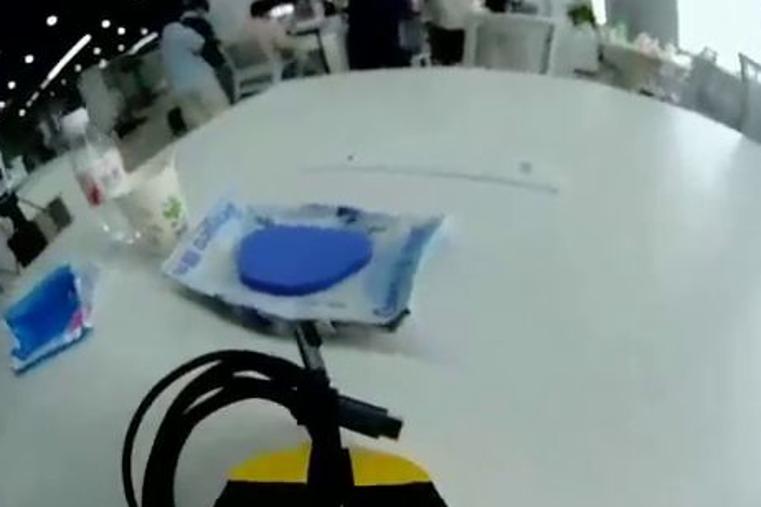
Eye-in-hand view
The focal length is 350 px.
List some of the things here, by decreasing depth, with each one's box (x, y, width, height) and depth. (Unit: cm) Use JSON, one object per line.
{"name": "white chair", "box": [223, 40, 59, 62], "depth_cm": 240.6}
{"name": "white chair", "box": [464, 13, 92, 61], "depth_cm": 99.2}
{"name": "clear plastic bottle", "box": [61, 109, 76, 134], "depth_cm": 30.0}
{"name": "blue wet wipes pack", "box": [163, 198, 279, 129], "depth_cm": 28.2}
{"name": "blue wet wipes pack", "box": [3, 264, 94, 109], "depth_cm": 28.0}
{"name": "paper cup", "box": [114, 149, 74, 107], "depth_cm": 28.0}

